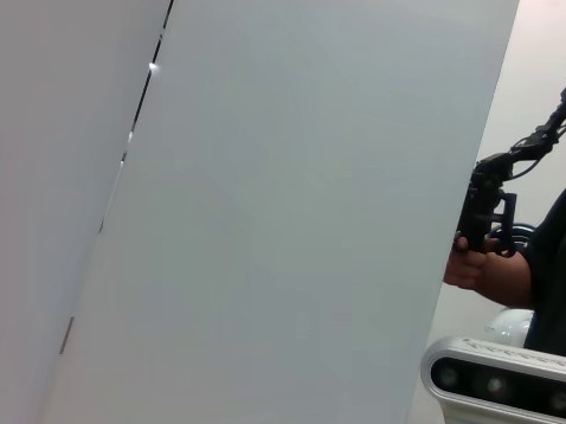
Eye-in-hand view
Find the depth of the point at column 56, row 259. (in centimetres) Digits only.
74.7

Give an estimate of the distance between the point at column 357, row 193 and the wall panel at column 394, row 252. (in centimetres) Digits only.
8.1

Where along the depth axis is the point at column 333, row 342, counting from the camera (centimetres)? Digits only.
81.8

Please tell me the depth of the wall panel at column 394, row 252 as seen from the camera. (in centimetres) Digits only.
83.0

